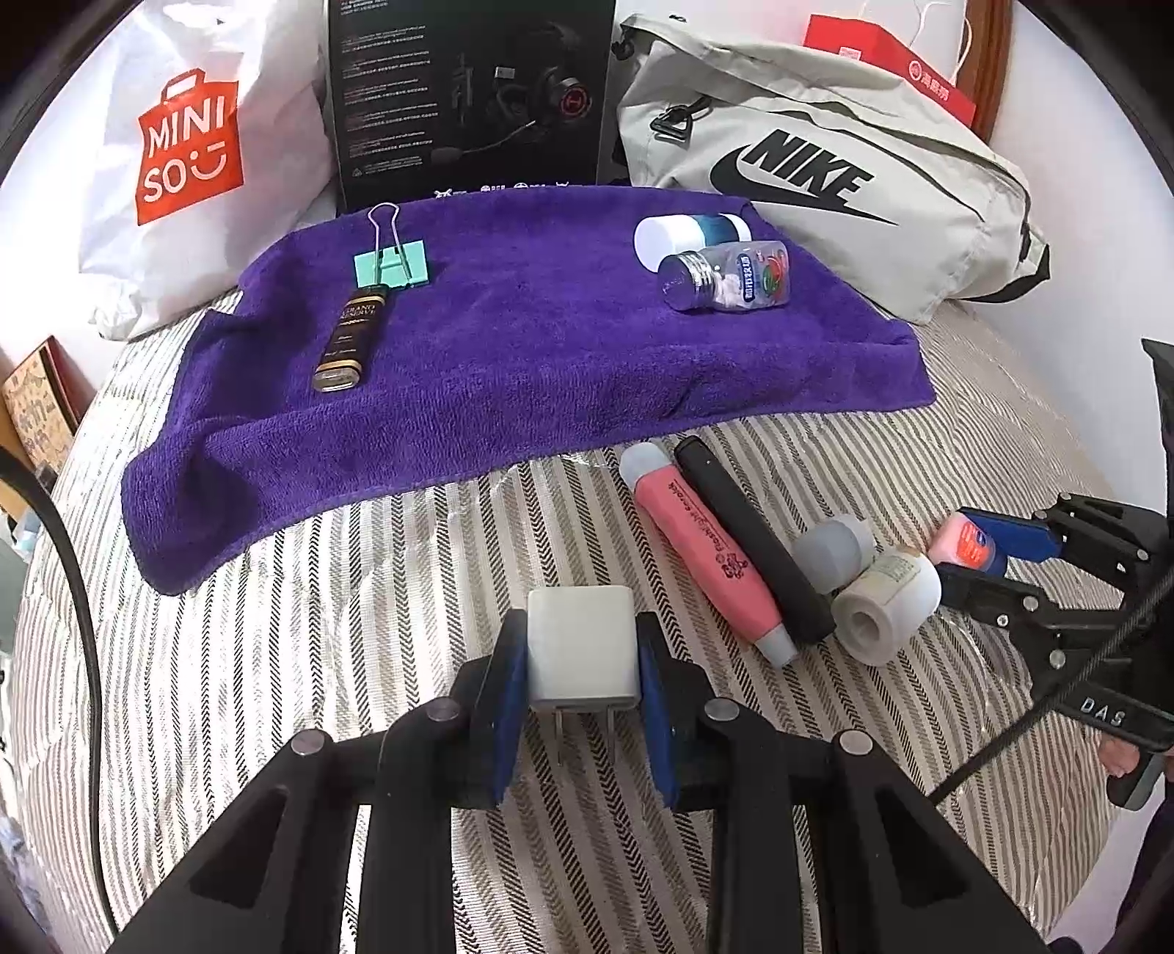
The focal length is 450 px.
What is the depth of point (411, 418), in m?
0.13
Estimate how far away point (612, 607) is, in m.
0.11
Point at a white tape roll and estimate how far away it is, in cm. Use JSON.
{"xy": [885, 606], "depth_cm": 10.8}
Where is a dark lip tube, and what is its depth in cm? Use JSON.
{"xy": [351, 338], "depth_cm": 17.9}
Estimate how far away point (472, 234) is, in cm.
25.0
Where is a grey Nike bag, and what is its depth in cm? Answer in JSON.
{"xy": [822, 184], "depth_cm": 23.0}
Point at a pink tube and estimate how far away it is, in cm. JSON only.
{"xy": [705, 551], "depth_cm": 13.3}
